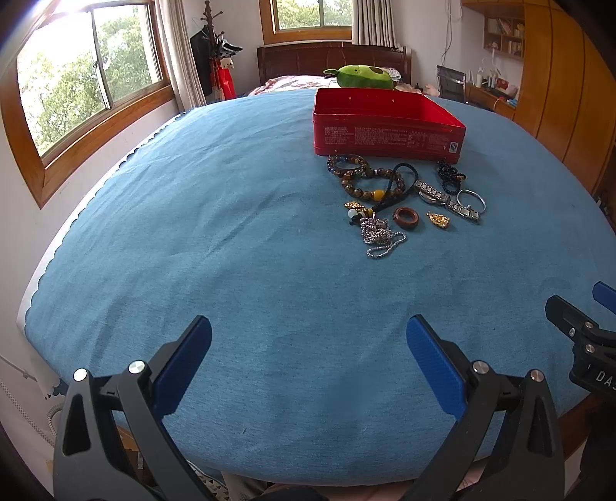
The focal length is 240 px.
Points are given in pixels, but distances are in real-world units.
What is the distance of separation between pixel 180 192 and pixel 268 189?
145 mm

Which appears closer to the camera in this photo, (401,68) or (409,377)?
(409,377)

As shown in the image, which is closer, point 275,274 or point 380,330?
point 380,330

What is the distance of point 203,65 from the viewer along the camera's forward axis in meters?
1.580

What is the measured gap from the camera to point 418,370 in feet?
0.479

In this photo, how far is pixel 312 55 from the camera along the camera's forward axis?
2.014 metres

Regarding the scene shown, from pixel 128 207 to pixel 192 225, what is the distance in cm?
18.1

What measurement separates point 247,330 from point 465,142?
533 millimetres

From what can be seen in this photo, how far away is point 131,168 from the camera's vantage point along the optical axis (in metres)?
0.422

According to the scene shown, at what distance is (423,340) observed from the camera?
0.297 feet

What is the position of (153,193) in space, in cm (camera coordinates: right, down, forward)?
(-26.4, -10.1, 32.7)

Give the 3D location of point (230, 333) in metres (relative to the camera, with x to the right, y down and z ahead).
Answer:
(-0.064, 0.065, 0.177)

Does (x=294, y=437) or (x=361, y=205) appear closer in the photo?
(x=294, y=437)

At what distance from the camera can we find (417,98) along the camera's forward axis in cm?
42.3

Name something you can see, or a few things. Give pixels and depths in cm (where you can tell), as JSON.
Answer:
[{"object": "metal watch", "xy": [446, 200], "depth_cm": 25.5}, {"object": "silver bangle", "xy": [470, 200]}, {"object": "gold pendant", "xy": [439, 220], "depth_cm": 23.7}, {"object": "silver chain", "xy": [379, 235]}, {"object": "blue cloth", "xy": [192, 231], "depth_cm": 25.8}, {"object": "open red tin box", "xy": [389, 125], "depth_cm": 29.5}]

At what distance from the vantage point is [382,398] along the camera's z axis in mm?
136

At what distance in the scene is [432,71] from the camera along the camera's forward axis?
2001 millimetres

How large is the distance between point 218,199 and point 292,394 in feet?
0.813
